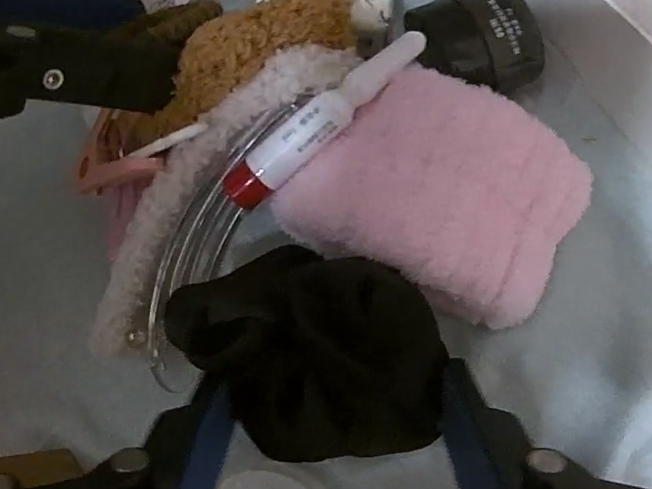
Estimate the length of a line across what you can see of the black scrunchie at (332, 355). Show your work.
Real span ≈ 6.2 cm
Edges: (192, 363), (441, 341)
Span in the image = sqrt((441 - 192)^2 + (363 - 341)^2) = 250 px
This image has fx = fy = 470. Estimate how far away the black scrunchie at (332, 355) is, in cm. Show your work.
Distance = focal length * real span / span in the image = 470 * 6.2 / 250 = 11.7 cm
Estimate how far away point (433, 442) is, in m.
0.122
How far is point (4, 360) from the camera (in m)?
0.164
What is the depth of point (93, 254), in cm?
16.1
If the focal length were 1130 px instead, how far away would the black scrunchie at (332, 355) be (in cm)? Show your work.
Distance = focal length * real span / span in the image = 1130 * 6.2 / 250 = 28.0 cm
